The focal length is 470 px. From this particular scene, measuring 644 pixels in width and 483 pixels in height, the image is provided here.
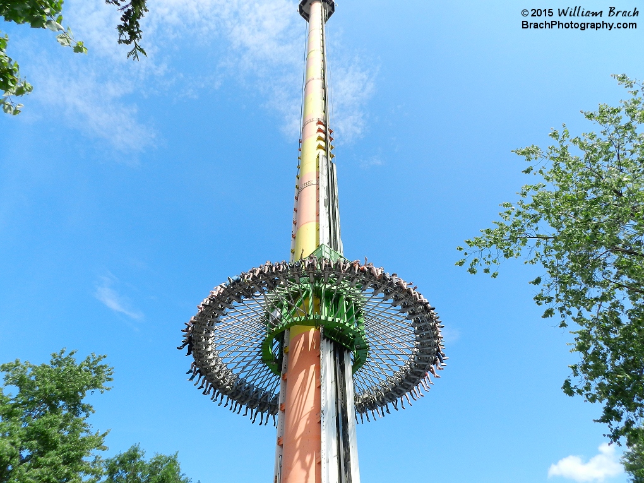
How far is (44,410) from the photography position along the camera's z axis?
31344 mm

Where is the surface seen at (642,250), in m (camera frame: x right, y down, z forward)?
(11.58, 0.34, 16.89)

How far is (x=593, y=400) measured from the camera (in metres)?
16.3

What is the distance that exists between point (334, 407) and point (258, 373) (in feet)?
22.9

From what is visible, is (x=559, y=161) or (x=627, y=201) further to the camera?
(x=559, y=161)

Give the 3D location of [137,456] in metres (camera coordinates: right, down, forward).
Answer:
(-15.61, 18.19, 39.50)

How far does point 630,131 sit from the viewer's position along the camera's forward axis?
59.9 ft

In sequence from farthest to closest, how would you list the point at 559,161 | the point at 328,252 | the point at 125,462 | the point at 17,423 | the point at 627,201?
the point at 125,462
the point at 17,423
the point at 328,252
the point at 559,161
the point at 627,201

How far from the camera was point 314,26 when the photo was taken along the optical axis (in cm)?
4206

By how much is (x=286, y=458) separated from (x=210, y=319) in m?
7.22

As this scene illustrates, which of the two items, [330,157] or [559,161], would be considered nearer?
[559,161]

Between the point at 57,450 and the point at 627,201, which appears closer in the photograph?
the point at 627,201

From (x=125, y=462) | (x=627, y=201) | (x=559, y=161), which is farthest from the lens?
(x=125, y=462)

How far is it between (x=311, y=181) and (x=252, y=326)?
10.0 m

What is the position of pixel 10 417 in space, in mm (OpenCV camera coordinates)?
(-19393, 10925, 29094)

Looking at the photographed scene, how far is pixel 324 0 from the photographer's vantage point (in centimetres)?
4722

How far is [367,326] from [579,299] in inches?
380

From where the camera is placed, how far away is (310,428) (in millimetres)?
19250

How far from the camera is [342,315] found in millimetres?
22031

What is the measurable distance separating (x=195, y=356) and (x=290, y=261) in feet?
23.7

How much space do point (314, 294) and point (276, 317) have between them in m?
2.13

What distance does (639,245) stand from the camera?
1683cm

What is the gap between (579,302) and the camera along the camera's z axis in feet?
58.4
